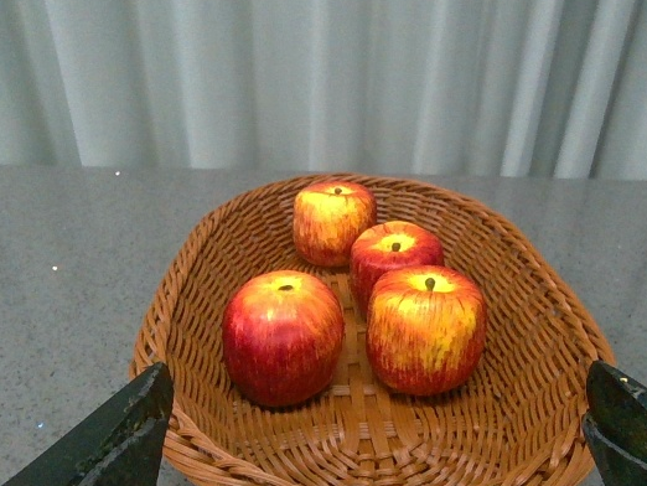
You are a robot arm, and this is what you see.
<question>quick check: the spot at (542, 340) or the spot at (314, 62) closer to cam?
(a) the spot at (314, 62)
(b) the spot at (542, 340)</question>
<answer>(b) the spot at (542, 340)</answer>
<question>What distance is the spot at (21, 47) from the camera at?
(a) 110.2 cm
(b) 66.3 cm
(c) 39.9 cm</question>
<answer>(b) 66.3 cm</answer>
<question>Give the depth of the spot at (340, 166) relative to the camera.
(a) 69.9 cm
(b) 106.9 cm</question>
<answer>(a) 69.9 cm</answer>
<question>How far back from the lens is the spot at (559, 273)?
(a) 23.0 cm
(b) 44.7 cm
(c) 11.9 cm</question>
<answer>(b) 44.7 cm</answer>
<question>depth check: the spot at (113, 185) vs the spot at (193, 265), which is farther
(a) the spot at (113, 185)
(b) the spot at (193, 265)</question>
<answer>(a) the spot at (113, 185)</answer>
